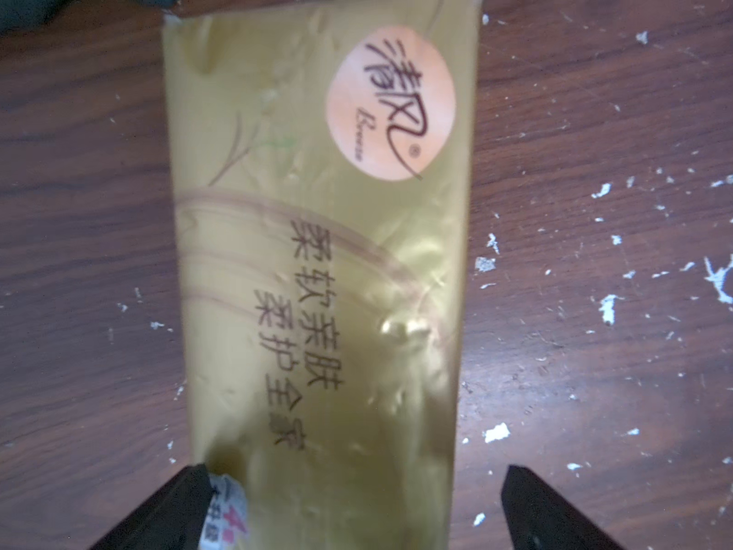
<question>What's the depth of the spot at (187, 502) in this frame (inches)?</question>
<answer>2.9 in</answer>
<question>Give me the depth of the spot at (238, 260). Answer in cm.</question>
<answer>7.7 cm</answer>
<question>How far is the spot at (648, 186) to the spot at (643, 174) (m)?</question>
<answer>0.006 m</answer>
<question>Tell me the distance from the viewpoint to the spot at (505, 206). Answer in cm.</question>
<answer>16.1 cm</answer>
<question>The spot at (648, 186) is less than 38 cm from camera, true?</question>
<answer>yes</answer>
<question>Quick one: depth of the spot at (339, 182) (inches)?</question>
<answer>3.0 in</answer>
